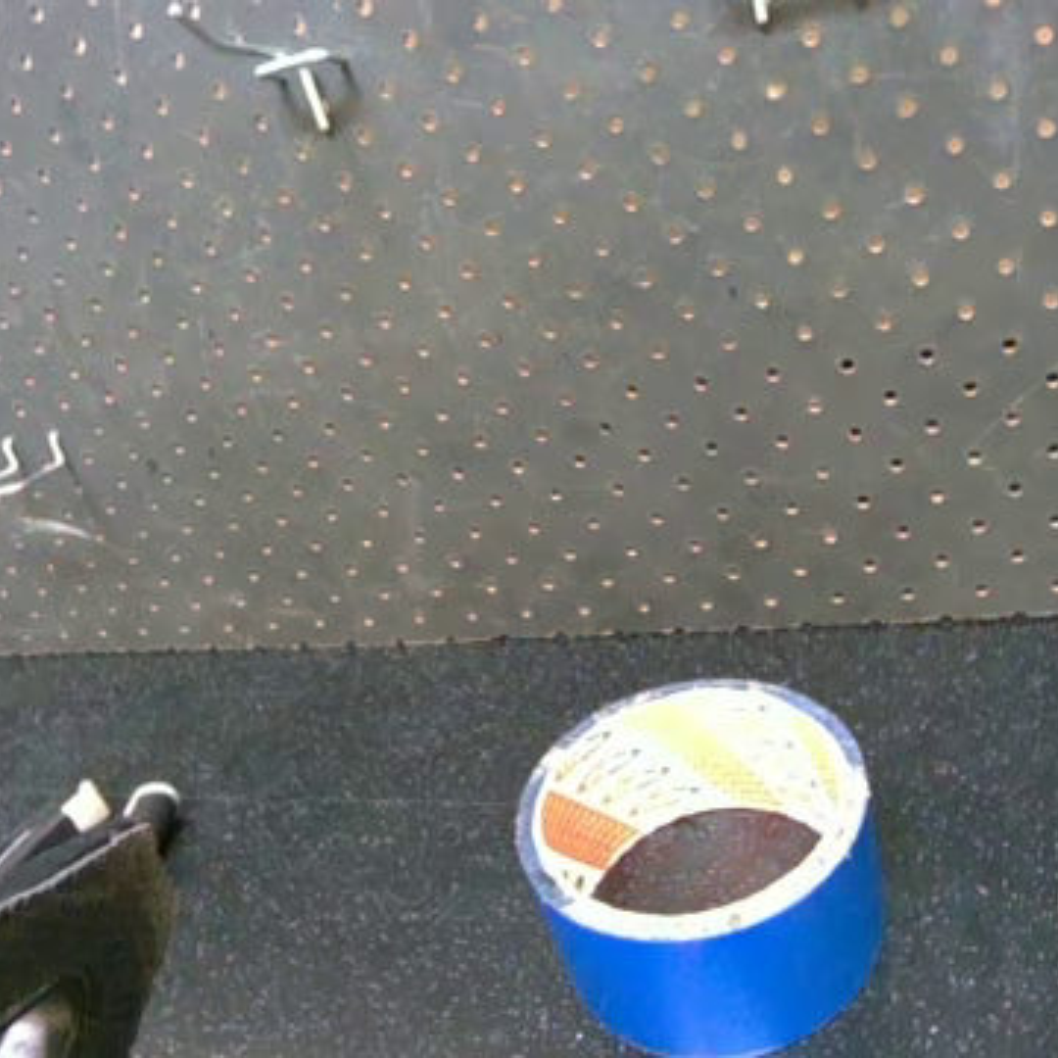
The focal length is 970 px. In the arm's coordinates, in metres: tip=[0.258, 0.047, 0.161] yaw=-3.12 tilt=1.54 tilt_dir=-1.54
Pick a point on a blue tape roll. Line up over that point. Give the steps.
Blue tape roll: pixel (718, 983)
Spot straight below the gripper: below the image
Offset right in the image ≈ -0.005 m
Offset up in the image ≈ 0.068 m
Image right, in the arm's axes = (cos(yaw), sin(yaw)) = (cos(-3.12), sin(-3.12)) = (-1.000, -0.022)
Image up, in the arm's axes = (-sin(yaw), cos(yaw)) = (0.022, -1.000)
Move = offset right × image right + offset up × image up = -0.005 × (-1.000, -0.022) + 0.068 × (0.022, -1.000) = (0.006, -0.068) m
Target = tip + move = (0.258, 0.047) + (0.006, -0.068) = (0.264, -0.021) m
Distance to move = √(0.006² + (-0.068)²) = 0.068 m
Lined up before the move (within 0.02 m)? 0.068 ≥ 0.02, so no
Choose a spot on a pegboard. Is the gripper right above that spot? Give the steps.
Pegboard: pixel (880, 310)
Spot straight below the gripper: below the image
Offset right in the image ≈ 0.076 m
Offset up in the image ≈ 0.243 m
Image right, in the arm's axes = (cos(yaw), sin(yaw)) = (cos(-3.12), sin(-3.12)) = (-1.000, -0.022)
Image up, in the arm's axes = (-sin(yaw), cos(yaw)) = (0.022, -1.000)
Move = offset right × image right + offset up × image up = 0.076 × (-1.000, -0.022) + 0.243 × (0.022, -1.000) = (-0.071, -0.245) m
Target = tip + move = (0.258, 0.047) + (-0.071, -0.245) = (0.187, -0.198) m
Distance to move = √((-0.071)² + (-0.245)²) = 0.255 m
Lined up (within 0.02 m)? 0.255 ≥ 0.02, so no
